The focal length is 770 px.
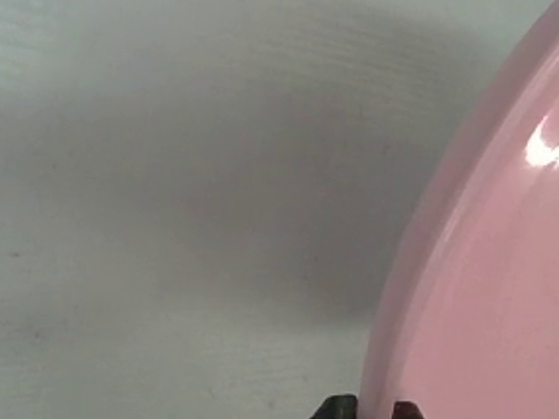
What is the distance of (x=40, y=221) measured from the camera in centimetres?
25.0

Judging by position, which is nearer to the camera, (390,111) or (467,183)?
(467,183)

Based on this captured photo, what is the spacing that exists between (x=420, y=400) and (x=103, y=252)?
0.143 meters

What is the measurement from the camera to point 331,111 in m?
0.298

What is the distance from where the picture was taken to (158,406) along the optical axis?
0.278 m

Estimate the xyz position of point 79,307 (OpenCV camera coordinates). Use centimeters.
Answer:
(-6.4, 3.3, 25.9)

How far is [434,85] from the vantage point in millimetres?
323

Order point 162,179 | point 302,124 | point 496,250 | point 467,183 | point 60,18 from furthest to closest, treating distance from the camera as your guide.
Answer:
point 302,124 > point 162,179 > point 60,18 > point 496,250 > point 467,183

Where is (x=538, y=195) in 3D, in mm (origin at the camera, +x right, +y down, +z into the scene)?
(49, -3, 142)

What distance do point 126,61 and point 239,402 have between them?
128 millimetres

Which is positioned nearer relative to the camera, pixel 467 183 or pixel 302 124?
pixel 467 183

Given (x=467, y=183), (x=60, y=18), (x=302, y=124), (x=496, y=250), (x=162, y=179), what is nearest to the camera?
(x=467, y=183)

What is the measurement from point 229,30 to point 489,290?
15.9cm

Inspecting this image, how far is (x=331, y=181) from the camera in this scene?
0.992 feet

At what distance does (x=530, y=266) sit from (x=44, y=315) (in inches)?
6.45

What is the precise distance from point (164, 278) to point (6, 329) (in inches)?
2.06

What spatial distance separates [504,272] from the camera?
0.478 ft

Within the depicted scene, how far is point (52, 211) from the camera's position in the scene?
0.251 meters

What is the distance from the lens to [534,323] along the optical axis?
0.155 meters

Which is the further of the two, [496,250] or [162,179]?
[162,179]

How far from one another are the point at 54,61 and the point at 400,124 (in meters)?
0.134

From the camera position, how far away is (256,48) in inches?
11.02

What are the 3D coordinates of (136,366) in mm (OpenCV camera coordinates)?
(-49, 55, 272)
